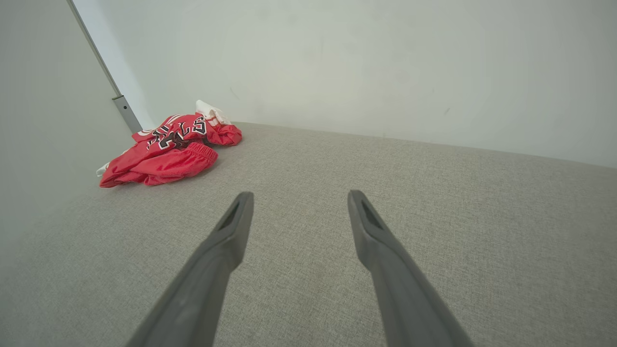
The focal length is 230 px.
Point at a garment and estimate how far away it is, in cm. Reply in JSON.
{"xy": [170, 155], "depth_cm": 34.7}
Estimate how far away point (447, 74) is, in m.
0.44
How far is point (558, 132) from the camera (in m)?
0.40
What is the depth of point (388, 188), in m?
0.27
